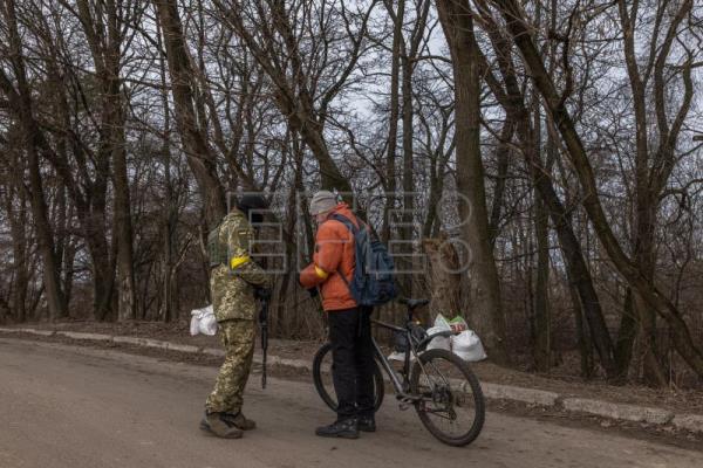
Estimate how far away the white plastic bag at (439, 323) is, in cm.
869.5
